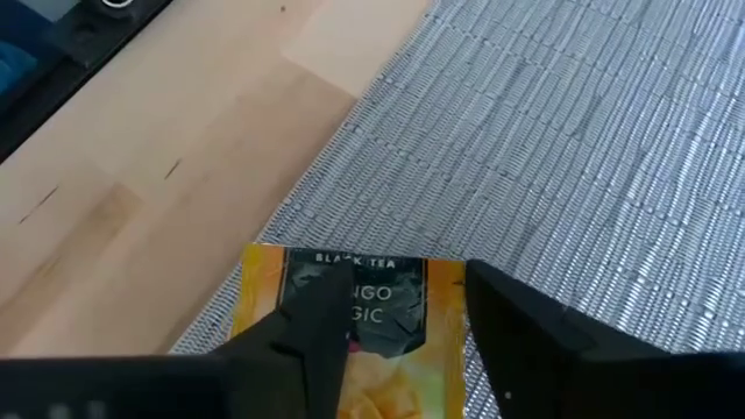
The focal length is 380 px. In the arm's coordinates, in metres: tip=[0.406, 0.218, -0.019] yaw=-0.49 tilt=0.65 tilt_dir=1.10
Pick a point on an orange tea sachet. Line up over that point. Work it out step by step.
Orange tea sachet: at (378, 296)
Going straight down, the gripper lands at: (415, 277)
Gap right in the picture ~ -0.012 m
Gap up in the picture ~ -0.005 m
Picture right, in the arm's axes = (cos(yaw), sin(yaw)) = (cos(-0.49), sin(-0.49)) = (0.882, -0.471)
Picture up, in the arm's axes = (-sin(yaw), cos(yaw)) = (0.471, 0.882)
Move = gap right * picture right + gap up * picture up = -0.012 * (0.882, -0.471) + (-0.005) * (0.471, 0.882) = (-0.013, 0.001) m
Goal = tip + move = (0.406, 0.218) + (-0.013, 0.001) = (0.393, 0.219) m
Length of the move = sqrt((-0.013)**2 + 0.001**2) = 0.013 m
Lined up before moving (within 0.02 m)? 0.013 < 0.02, so yes
